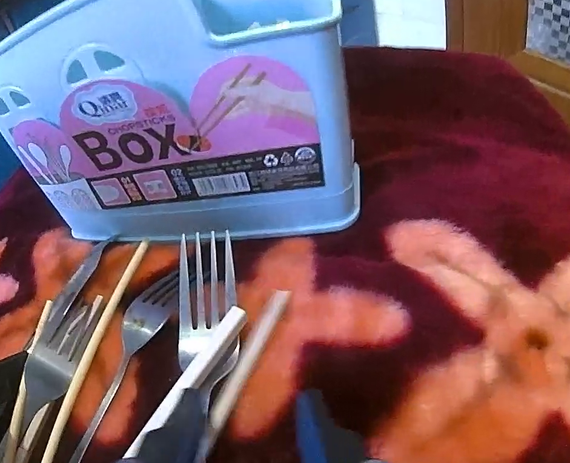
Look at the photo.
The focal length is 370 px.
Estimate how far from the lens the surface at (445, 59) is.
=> 347 mm.
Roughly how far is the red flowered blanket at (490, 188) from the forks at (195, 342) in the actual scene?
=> 183 mm.
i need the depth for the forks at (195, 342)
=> 144 mm.
